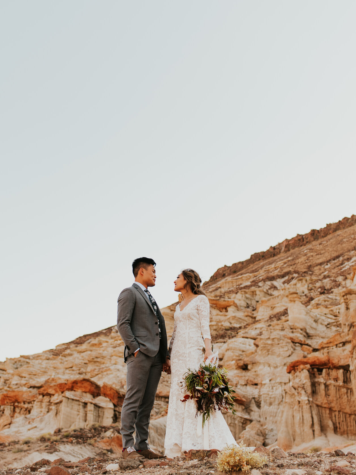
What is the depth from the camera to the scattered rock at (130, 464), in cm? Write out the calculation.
Edges: (118, 463), (140, 462)
Real size across the line of sight ≈ 25.2 cm
Size in pixels = √((140 − 118)² + (463 − 462)²) = 22 px
Focal length ≈ 490 px
Distance = focal length × real size / size in pixels = 490 × 25.2 / 22 = 561.3 cm
